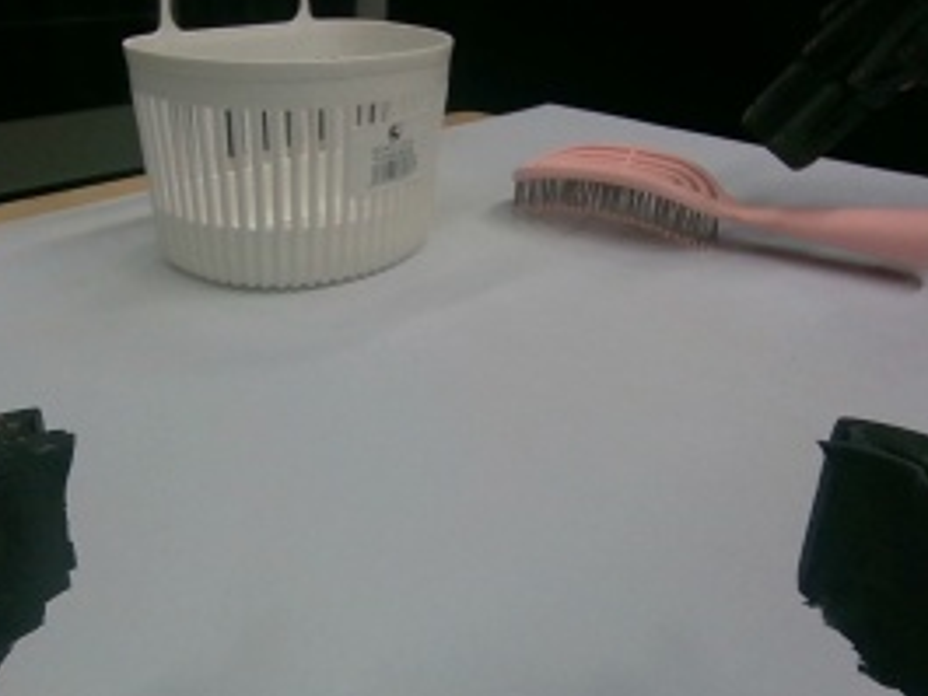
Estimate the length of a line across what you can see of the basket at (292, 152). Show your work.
Real span ≈ 13.9 cm
Opposite edges: (141, 141), (439, 141)
Apparent span = 439 - 141 = 298 px
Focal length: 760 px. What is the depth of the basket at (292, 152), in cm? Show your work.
Depth = focal length * real span / apparent span = 760 * 13.9 / 298 = 35.4 cm
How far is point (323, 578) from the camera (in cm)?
20.6
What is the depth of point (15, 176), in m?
1.768
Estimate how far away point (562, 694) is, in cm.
17.7
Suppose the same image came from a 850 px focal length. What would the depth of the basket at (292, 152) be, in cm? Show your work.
Depth = focal length * real span / apparent span = 850 * 13.9 / 298 = 39.6 cm
